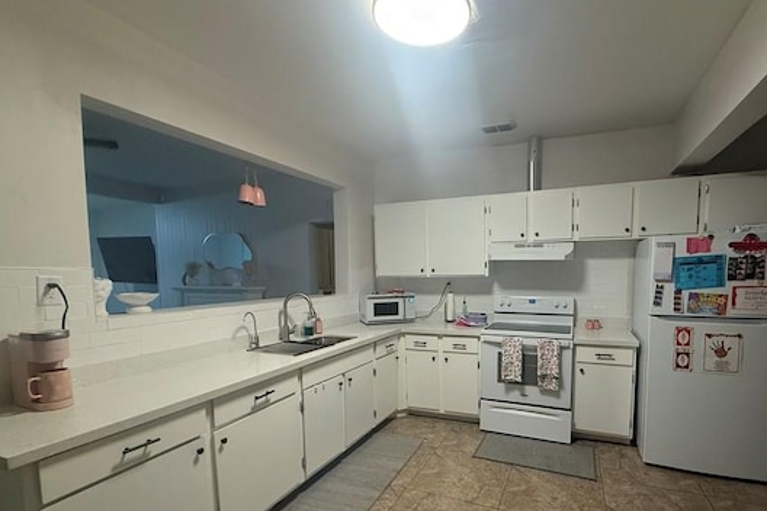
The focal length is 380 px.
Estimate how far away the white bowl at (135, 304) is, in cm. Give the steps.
Edges: (115, 296), (159, 296)
True size ≈ 23.6 cm
Size in pixels = 159 - 115 = 44 px
Depth = focal length · true size / size in pixels = 380 · 23.6 / 44 = 203.8 cm
